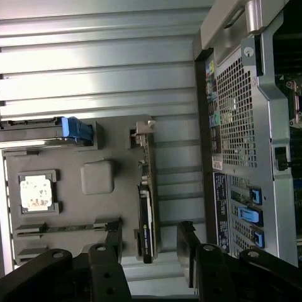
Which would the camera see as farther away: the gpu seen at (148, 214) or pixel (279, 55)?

Pixel (279, 55).

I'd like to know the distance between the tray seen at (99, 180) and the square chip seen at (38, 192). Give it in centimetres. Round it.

16 cm.

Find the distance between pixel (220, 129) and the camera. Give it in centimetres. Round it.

32 cm.

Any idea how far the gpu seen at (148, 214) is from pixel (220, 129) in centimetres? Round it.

14 cm.

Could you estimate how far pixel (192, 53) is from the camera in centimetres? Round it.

37 cm.

